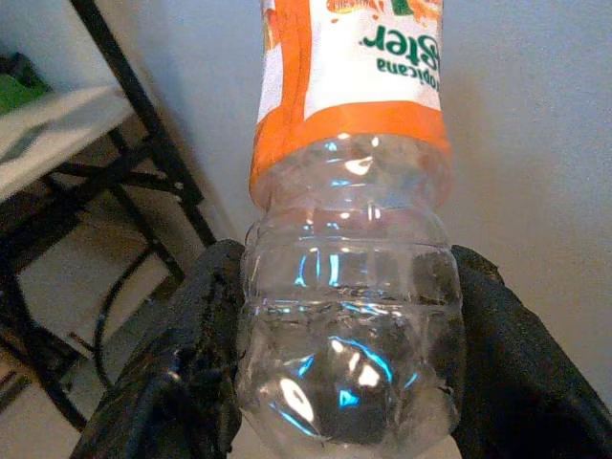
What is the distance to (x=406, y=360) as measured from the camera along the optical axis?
0.217 feet

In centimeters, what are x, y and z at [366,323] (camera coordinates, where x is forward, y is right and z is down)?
(6.7, 1.0, 1.7)

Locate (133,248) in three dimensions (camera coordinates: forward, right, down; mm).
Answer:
(863, -386, 51)

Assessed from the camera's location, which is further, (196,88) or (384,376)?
(196,88)

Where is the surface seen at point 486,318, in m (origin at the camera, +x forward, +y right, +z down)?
(0.068, 0.031, 0.016)

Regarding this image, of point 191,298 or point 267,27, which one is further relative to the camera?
point 267,27

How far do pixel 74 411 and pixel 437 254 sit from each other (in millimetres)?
727

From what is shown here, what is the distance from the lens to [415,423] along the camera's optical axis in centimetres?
6.7

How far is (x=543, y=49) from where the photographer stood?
291 mm

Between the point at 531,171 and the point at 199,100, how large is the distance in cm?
42.6

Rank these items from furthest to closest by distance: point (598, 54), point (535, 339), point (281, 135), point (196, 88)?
point (196, 88)
point (598, 54)
point (281, 135)
point (535, 339)

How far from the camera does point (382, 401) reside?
2.56 inches

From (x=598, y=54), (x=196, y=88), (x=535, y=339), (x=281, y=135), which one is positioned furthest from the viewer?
(x=196, y=88)

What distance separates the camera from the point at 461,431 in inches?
2.81

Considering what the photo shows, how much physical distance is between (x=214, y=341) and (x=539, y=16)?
329mm

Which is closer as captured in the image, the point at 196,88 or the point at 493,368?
the point at 493,368

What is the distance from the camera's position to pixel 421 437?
0.223 ft

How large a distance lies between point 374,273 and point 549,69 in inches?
12.41

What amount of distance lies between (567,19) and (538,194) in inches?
6.19

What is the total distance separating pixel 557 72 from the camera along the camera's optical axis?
296 millimetres

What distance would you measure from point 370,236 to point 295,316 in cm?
2.0

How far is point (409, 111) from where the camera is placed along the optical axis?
8.5 centimetres

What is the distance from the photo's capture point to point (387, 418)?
0.066 metres
